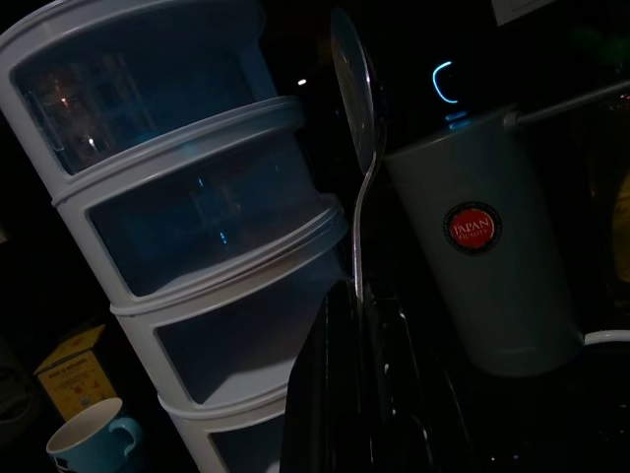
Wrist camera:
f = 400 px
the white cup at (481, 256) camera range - 344 millimetres.
